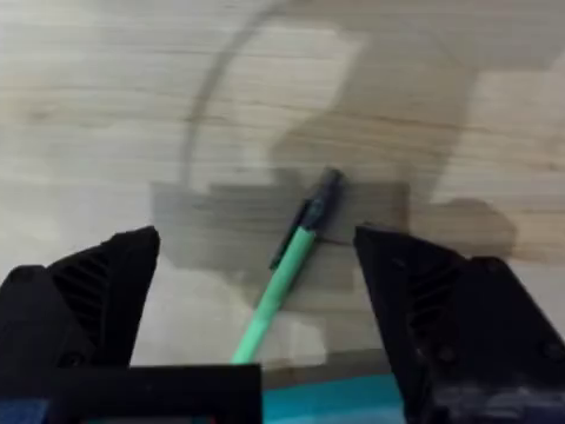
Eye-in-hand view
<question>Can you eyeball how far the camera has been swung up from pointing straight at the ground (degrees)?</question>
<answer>17°</answer>
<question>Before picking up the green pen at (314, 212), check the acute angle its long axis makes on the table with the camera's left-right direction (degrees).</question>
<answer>64°</answer>
